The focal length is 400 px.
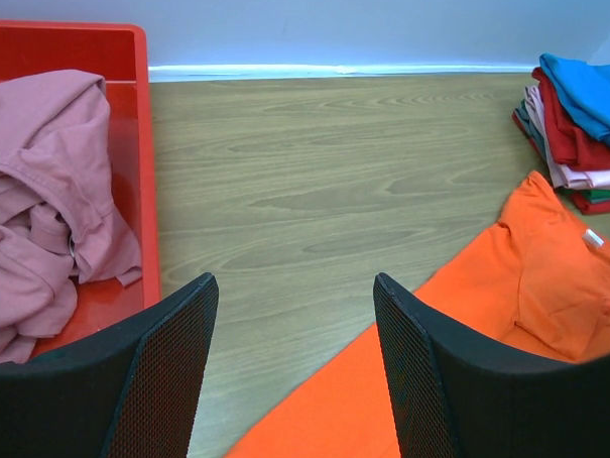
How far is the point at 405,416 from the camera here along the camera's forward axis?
100mm

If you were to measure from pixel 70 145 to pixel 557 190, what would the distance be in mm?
652

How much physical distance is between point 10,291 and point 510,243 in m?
0.555

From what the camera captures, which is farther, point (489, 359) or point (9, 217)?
point (9, 217)

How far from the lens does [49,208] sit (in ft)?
1.093

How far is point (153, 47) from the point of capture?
570 mm

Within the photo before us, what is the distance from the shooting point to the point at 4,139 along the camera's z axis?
1.118 feet

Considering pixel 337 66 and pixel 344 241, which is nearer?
pixel 344 241

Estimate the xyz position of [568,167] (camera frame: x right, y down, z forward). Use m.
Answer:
(0.380, -0.088, 0.560)

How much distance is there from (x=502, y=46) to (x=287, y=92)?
44.3 centimetres

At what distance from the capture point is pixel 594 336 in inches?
18.61

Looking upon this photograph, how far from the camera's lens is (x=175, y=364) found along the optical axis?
10.4cm

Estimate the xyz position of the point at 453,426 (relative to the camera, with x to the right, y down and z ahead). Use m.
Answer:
(0.026, 0.034, 0.067)

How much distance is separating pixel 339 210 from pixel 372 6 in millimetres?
335

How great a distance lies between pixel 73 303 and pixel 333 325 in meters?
0.258

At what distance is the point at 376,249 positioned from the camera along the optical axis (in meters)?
0.485

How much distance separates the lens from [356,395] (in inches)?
15.18

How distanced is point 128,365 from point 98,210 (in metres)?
0.333

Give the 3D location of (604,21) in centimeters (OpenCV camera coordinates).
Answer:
(58.0, -40.2, 75.4)

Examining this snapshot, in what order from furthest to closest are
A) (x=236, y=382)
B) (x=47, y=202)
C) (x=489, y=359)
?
(x=236, y=382), (x=47, y=202), (x=489, y=359)

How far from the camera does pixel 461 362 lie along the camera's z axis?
6.6cm

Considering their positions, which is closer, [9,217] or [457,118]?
[9,217]

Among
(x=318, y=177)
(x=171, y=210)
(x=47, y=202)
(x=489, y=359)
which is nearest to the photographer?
(x=489, y=359)
